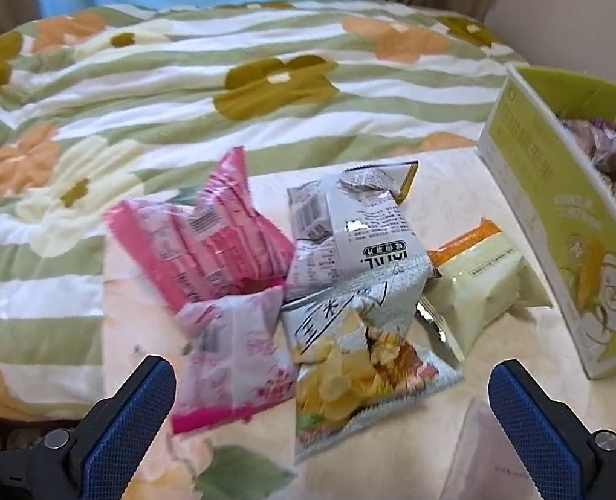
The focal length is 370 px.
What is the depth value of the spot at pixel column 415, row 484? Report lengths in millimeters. 228 mm
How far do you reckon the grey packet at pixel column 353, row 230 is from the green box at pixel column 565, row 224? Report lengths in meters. 0.205 m
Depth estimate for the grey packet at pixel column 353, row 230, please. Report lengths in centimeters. 26.9 cm
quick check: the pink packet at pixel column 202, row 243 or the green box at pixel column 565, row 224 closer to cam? The pink packet
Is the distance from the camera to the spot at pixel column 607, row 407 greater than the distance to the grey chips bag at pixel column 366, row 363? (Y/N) Y
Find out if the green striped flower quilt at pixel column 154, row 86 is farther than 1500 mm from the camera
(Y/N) N
